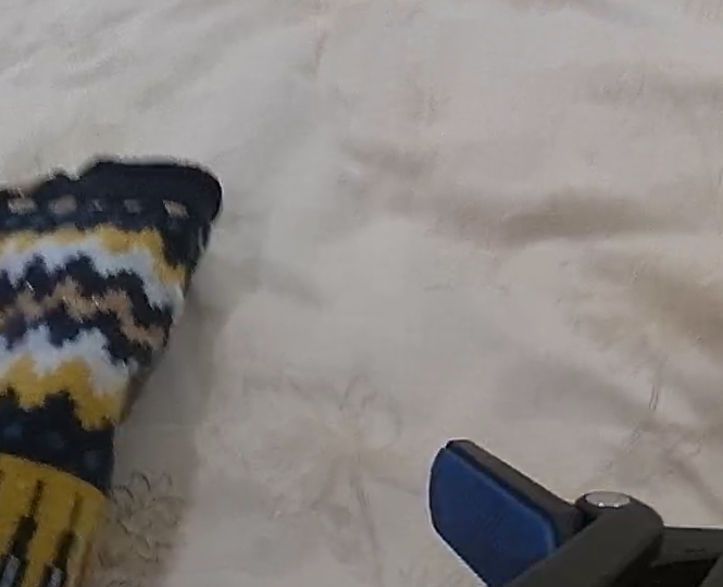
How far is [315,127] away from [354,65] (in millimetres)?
54

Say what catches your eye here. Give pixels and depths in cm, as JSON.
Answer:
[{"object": "cream embroidered bedspread", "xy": [488, 39], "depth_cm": 41.8}]

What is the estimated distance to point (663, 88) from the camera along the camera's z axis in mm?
376

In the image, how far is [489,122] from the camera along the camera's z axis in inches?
14.75

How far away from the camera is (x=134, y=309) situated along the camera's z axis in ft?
0.83

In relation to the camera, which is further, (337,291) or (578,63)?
(578,63)

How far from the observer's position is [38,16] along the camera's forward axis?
0.43 meters

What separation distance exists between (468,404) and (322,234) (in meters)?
0.10

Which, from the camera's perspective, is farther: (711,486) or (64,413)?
(711,486)

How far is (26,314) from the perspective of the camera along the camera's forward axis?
245 millimetres

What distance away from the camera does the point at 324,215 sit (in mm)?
338

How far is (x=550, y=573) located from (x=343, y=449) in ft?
0.63

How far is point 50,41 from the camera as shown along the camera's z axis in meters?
0.42

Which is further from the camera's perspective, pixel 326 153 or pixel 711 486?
pixel 326 153

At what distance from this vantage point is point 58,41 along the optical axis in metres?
0.42

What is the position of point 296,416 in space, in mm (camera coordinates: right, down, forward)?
(-22, 42, 275)

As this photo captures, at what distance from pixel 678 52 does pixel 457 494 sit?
34.0 cm

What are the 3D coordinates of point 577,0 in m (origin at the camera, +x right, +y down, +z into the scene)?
(0.132, -0.166, 0.439)
